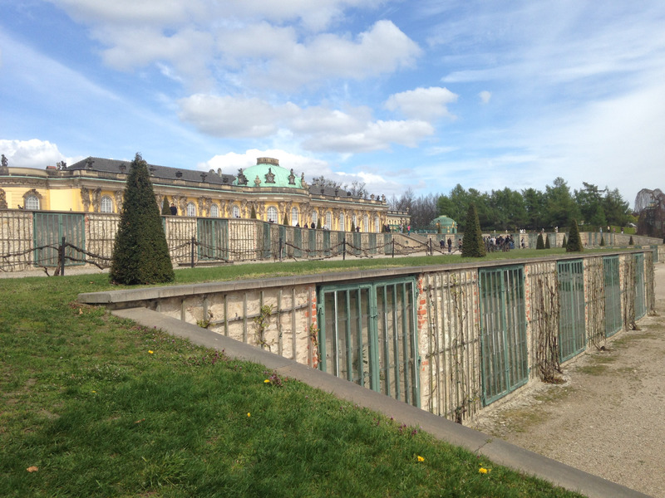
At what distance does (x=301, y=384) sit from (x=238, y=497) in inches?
70.1

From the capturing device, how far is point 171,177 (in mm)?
58656

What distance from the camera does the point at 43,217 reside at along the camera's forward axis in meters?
14.9

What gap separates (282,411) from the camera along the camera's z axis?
151 inches

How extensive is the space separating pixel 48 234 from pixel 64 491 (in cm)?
1492

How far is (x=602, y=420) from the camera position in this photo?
949cm

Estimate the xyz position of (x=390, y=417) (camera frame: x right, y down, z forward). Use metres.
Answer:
(0.53, 1.56, 4.13)

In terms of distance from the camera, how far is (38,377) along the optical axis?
3889 millimetres

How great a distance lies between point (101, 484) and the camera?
262cm

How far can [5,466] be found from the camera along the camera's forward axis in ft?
8.66

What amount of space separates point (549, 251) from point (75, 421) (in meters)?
32.4

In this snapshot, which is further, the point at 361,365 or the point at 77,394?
the point at 361,365

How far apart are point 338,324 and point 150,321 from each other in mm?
3444

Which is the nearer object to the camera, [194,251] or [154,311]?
[154,311]

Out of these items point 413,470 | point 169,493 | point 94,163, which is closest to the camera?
point 169,493

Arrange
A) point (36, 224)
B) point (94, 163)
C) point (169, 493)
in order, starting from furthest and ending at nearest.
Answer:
point (94, 163) > point (36, 224) > point (169, 493)

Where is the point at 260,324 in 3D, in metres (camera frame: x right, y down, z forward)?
(-1.12, 1.19, 6.98)

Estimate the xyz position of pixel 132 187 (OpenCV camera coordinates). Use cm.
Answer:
(-404, -125, 903)

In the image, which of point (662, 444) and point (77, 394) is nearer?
point (77, 394)

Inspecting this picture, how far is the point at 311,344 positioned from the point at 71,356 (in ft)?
12.7

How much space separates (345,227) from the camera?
2835 inches

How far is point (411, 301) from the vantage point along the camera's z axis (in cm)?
954

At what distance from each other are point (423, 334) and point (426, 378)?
3.09 ft
